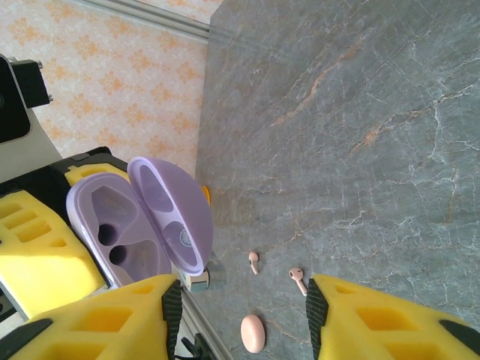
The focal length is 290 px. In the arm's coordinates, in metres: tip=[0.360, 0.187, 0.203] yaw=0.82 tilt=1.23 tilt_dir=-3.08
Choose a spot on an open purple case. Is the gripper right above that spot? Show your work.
Open purple case: at (142, 217)
Going straight down, the gripper lands: right of the picture
Offset right in the picture ≈ -0.022 m
Offset up in the picture ≈ 0.023 m
Picture right, in the arm's axes = (cos(yaw), sin(yaw)) = (cos(0.82), sin(0.82)) = (0.682, 0.731)
Picture up, in the arm's axes = (-sin(yaw), cos(yaw)) = (-0.731, 0.682)
Move = offset right × picture right + offset up × picture up = -0.022 × (0.682, 0.731) + 0.023 × (-0.731, 0.682) = (-0.032, 0.000) m
Goal = tip + move = (0.360, 0.187) + (-0.032, 0.000) = (0.328, 0.187) m
Distance to move = √((-0.032)² + 0.000²) = 0.032 m
Lined up (within 0.02 m)? 0.032 ≥ 0.02, so no
